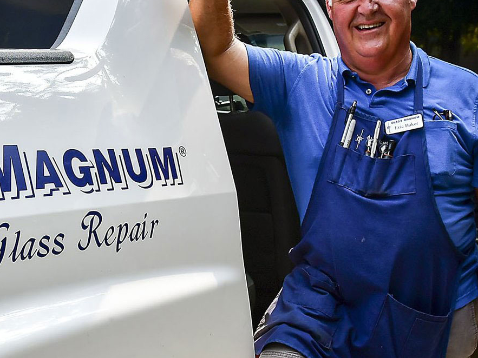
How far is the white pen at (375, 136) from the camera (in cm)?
207.8
